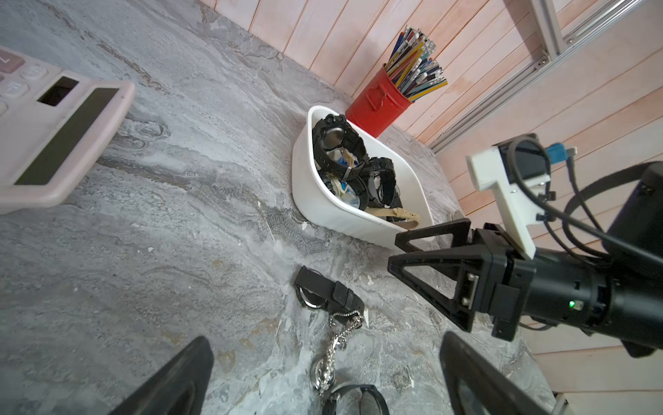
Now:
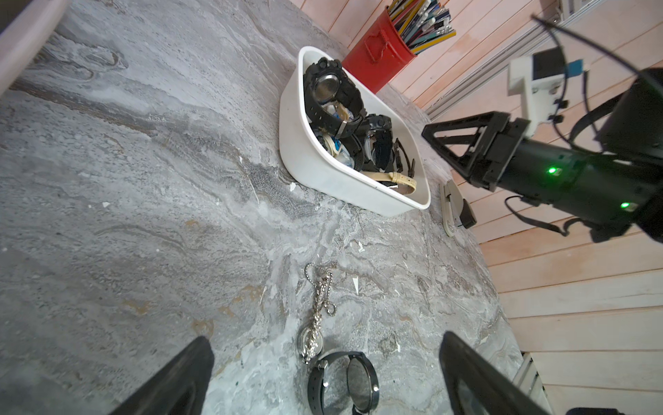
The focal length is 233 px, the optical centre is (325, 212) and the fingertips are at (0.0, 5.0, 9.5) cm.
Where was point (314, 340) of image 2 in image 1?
[327, 372]
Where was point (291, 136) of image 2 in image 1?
[302, 182]
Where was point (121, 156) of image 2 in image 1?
[163, 208]
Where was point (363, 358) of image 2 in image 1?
[375, 392]
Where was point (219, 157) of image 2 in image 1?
[241, 203]
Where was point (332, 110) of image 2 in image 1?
[338, 156]
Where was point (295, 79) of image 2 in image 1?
[305, 133]
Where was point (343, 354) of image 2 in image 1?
[354, 387]
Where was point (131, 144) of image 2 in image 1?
[171, 197]
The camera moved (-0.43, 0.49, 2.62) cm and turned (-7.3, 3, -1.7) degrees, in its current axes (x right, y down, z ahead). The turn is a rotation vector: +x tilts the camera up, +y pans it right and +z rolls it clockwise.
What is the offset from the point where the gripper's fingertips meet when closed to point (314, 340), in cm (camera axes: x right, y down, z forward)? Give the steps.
Same point in image 1: (327, 372)
Lens distortion: small
Without the rotation = (327, 372) rotated by (7.3, -3, 1.7) degrees = (311, 332)
Parallax in y = 332 - 340 = -8 px, too small to triangulate
Estimated depth ~ 20.3 cm
Right of the camera ~ -1.0 cm
Down from the camera ~ 10.5 cm
From the fingertips = (right, down, depth) - fingertips = (-1.0, 10.5, 20.3) - (0.0, 5.0, 9.5) = (-1.0, 5.5, 10.8) cm
Between the fingers? no
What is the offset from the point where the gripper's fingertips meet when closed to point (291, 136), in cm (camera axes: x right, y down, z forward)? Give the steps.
Same point in image 1: (302, 182)
Lens distortion: small, but non-square pixels can throw off triangulation
Estimated depth ~ 23.4 cm
Right of the camera ~ -3.4 cm
Down from the camera ~ -7.1 cm
From the fingertips = (right, down, depth) - fingertips = (-3.4, -7.1, 23.4) - (0.0, 5.0, 9.5) = (-3.4, -12.1, 13.9) cm
Between the fingers? no
